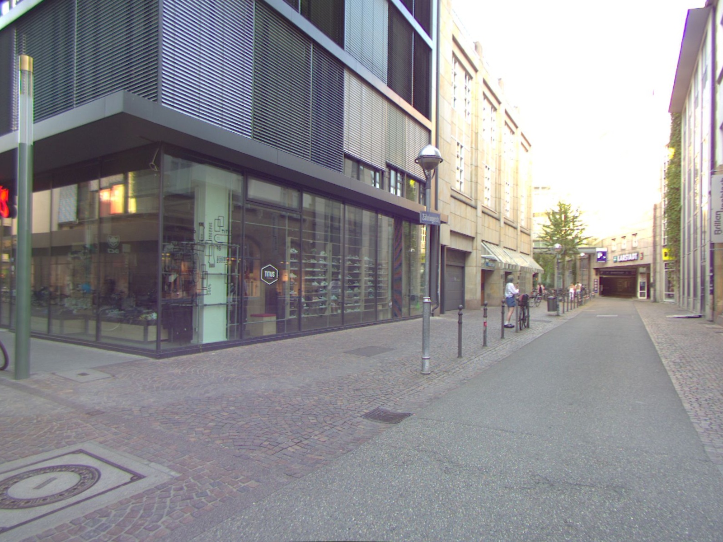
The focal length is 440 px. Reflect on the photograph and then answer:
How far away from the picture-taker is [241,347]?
8.90 metres

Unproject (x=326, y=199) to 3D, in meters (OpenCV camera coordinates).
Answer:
(-1.02, -1.99, 12.91)

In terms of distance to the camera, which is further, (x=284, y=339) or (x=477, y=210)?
(x=477, y=210)

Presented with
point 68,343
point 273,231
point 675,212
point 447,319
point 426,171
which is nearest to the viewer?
point 426,171

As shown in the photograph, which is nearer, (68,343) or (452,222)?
(68,343)

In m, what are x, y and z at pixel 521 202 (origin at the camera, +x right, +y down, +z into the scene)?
(13.27, -5.47, 37.59)

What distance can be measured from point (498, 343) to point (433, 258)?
8.57 metres

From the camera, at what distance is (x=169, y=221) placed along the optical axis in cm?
1948

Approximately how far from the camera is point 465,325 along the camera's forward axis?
47.1 ft

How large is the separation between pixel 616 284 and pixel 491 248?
135 feet

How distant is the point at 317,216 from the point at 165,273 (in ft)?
65.3

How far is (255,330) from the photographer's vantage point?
10.8 m

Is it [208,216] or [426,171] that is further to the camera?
[208,216]

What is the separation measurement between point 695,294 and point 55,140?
25.1 metres

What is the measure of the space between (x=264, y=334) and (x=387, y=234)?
727 centimetres

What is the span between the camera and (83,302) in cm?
1123

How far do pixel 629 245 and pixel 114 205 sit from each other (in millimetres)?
44719

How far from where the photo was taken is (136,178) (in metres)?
10.6

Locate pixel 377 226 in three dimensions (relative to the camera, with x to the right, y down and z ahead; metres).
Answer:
(0.57, -1.58, 16.38)

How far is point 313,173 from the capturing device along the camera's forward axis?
10839mm

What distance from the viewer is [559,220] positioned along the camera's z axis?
4030cm

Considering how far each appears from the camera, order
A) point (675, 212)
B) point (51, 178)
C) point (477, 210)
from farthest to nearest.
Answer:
point (675, 212)
point (477, 210)
point (51, 178)

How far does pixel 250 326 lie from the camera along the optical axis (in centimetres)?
1077
